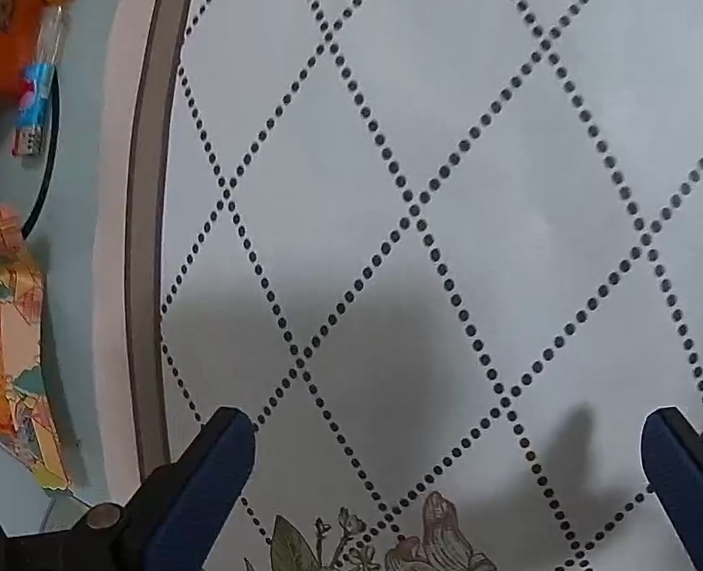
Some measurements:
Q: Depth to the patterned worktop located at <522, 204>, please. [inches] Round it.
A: Approximately 5 inches.
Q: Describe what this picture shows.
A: Two dark blue-and-black gripper fingers reach over a pale surface with a dotted diamond pattern and a printed floral design, with a few colourful items at the left edge.
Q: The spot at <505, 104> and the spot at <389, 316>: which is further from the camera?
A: The spot at <389, 316>.
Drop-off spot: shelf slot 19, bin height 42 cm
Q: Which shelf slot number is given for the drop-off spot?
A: Slot 19
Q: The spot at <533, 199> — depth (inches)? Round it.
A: Approximately 5 inches.
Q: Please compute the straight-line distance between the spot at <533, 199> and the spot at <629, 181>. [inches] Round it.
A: Approximately 1 inch.
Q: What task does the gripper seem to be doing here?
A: No clear task; it's open and empty above the surface
